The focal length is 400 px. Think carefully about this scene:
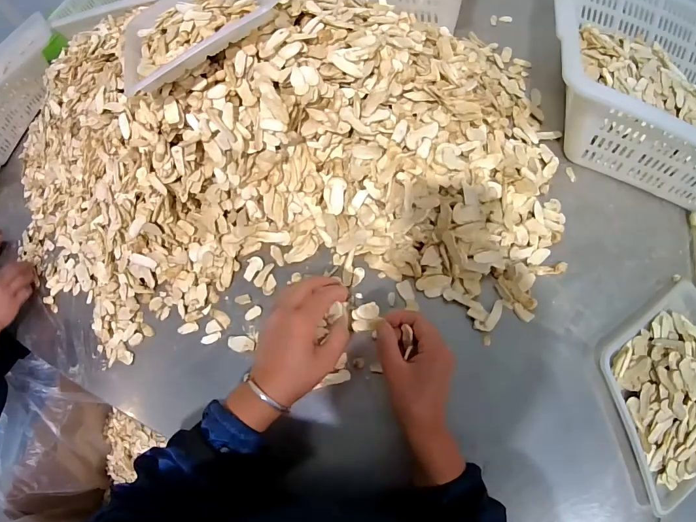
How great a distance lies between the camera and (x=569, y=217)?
19.89 inches

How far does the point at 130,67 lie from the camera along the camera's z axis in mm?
398

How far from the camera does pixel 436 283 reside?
0.500m

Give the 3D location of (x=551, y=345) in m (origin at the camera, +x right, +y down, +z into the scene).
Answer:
(0.259, 0.106, 0.450)

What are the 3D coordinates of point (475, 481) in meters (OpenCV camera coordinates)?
(0.141, 0.230, 0.362)

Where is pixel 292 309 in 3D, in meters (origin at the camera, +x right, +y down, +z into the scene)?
(-0.053, 0.047, 0.383)

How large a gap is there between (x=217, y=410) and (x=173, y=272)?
0.267 m

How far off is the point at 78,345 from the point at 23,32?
95.4 centimetres

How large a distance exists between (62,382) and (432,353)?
752 millimetres

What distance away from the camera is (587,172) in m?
0.529

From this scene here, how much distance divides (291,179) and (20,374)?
739mm

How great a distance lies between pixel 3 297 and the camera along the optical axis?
1.719 ft

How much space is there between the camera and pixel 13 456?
21.49 inches

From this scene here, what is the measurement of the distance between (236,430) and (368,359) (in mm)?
193

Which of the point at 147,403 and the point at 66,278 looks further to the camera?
the point at 66,278

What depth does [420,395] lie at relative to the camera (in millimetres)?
371

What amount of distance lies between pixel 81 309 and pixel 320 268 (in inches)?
16.56

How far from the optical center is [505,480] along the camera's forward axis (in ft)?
1.303

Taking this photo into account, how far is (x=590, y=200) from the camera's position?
1.678 ft
